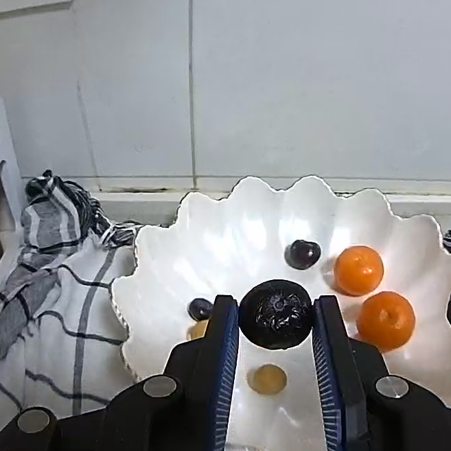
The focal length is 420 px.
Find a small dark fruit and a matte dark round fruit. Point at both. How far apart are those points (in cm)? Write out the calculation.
Small dark fruit: pixel (304, 252), depth ≈ 38.6 cm
Matte dark round fruit: pixel (277, 308), depth ≈ 11.9 cm
Difference in the image plane ≈ 3.2 cm
Depth difference = 38.6 - 11.9 = 26.7 cm
Straight-line distance = √(difference in the image plane² + depth difference²) = √(3.2² + 26.7²) = 26.9 cm
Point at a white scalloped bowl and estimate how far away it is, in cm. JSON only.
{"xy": [220, 246], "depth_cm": 37.2}
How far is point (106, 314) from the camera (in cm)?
33.8
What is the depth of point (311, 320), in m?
0.12
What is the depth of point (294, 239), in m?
0.40
